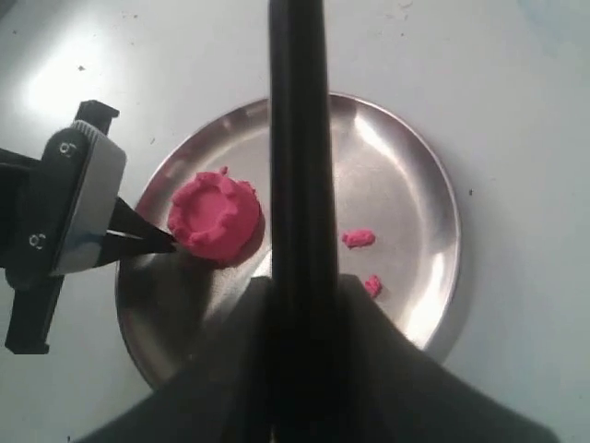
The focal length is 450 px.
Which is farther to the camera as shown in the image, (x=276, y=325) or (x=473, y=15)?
(x=473, y=15)

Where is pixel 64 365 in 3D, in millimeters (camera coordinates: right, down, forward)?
(-176, 126, 354)

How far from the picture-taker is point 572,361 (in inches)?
9.90

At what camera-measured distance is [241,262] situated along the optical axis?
341 millimetres

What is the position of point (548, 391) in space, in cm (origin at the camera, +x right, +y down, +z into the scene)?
(13.8, 10.3, 24.9)

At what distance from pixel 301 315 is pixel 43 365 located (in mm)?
341

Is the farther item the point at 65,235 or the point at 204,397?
the point at 65,235

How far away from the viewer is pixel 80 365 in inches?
13.74

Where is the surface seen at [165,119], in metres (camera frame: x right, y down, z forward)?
(-0.124, -0.080, 0.442)

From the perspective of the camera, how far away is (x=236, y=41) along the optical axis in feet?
1.517

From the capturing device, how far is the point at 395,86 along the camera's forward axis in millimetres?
374

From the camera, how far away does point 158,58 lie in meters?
0.489

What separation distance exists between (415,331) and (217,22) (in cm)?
37.3

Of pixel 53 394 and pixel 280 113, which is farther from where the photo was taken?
pixel 53 394

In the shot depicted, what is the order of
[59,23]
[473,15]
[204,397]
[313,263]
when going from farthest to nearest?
[59,23] > [473,15] > [313,263] > [204,397]

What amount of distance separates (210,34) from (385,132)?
0.241 metres

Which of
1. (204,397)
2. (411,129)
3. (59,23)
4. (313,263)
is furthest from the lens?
(59,23)

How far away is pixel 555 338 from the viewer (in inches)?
10.20

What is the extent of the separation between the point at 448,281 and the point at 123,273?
239 millimetres

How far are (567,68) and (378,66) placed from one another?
0.458ft

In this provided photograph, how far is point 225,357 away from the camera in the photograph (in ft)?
0.253

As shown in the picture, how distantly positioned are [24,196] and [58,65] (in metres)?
0.393

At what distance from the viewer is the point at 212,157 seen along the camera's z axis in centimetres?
39.6
